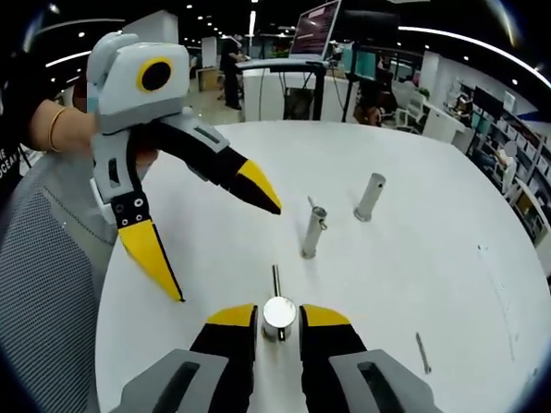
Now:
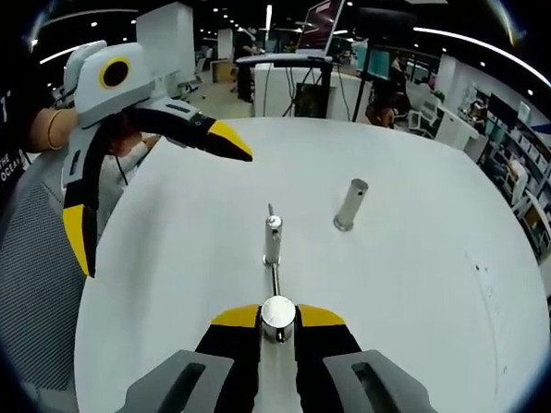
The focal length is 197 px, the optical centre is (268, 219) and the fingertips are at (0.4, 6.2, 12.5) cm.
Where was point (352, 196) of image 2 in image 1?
[372, 189]
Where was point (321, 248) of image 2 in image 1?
[347, 237]
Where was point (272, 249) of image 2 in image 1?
[314, 239]
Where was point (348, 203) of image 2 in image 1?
[369, 195]
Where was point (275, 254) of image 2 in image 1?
[315, 244]
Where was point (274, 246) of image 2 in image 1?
[316, 235]
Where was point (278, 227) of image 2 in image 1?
[324, 217]
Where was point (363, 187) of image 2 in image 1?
[382, 180]
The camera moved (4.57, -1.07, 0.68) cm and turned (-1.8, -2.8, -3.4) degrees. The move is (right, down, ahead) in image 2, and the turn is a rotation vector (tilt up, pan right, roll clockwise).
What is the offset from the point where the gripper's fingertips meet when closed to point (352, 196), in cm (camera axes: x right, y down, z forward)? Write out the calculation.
Match in image 1: (372, 189)
Lens distortion: too large to triangulate
Estimated depth ≈ 19.3 cm
Right of the camera ≈ 8.9 cm
Down from the camera ≈ -2.4 cm
Offset = (right, down, depth) - fingertips = (8.9, -2.4, 19.3) - (0.4, 6.2, 12.5) = (8.5, -8.6, 6.8) cm
Between the fingers? no
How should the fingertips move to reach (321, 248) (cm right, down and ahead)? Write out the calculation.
Match in image 1: (347, 237)
Lens distortion: too large to triangulate
Estimated depth ≈ 21.0 cm
Right of the camera ≈ 5.8 cm
Down from the camera ≈ 3.2 cm
Offset = (right, down, depth) - fingertips = (5.8, 3.2, 21.0) - (0.4, 6.2, 12.5) = (5.4, -3.0, 8.5) cm
Between the fingers? no
